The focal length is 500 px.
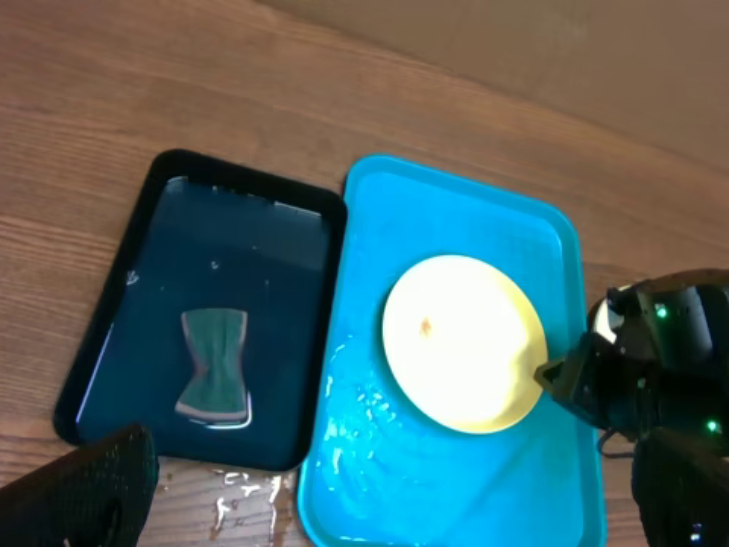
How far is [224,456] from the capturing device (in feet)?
1.340

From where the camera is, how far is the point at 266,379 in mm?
442

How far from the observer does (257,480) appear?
411 mm

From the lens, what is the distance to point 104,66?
0.536m

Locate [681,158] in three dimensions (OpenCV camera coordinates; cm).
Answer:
(52.4, -19.0, 77.7)

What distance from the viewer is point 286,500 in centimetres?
41.1

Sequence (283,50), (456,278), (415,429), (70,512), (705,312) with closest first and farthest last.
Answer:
(70,512), (705,312), (415,429), (456,278), (283,50)

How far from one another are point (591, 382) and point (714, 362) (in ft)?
0.360

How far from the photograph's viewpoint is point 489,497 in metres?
0.455

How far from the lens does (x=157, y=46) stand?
1.860 feet

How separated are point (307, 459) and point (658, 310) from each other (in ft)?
0.975

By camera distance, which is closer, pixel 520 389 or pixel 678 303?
pixel 678 303

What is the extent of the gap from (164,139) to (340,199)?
0.193m

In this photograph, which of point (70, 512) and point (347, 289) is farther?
point (347, 289)

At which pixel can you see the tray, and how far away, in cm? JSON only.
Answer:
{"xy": [426, 486], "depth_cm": 44.4}

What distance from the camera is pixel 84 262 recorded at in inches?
17.54

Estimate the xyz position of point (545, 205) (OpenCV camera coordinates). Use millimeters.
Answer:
(231, -86, 612)

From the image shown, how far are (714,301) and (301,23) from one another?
1.903 ft
